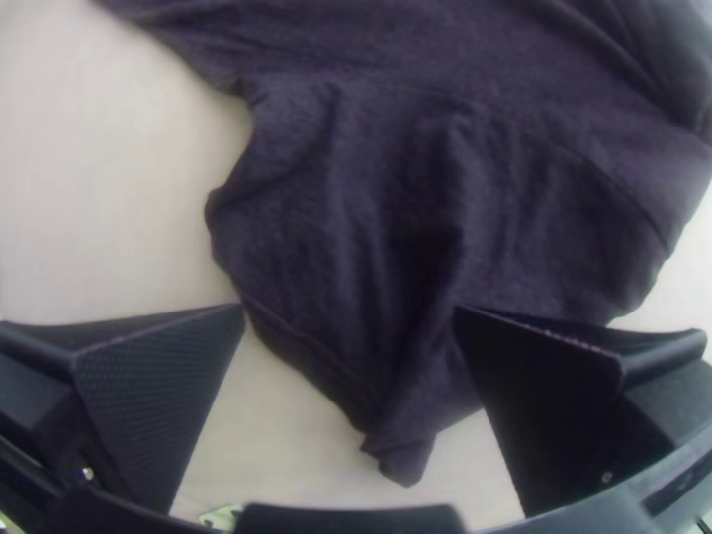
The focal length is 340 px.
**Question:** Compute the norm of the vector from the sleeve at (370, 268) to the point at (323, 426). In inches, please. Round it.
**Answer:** Roughly 4 inches

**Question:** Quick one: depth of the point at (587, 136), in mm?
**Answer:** Roughly 123 millimeters

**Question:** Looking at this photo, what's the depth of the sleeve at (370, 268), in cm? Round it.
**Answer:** Roughly 13 centimeters

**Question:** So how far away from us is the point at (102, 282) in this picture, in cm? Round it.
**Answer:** Roughly 16 centimeters

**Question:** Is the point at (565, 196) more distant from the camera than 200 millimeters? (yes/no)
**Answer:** No

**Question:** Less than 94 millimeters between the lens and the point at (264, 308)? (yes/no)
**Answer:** No

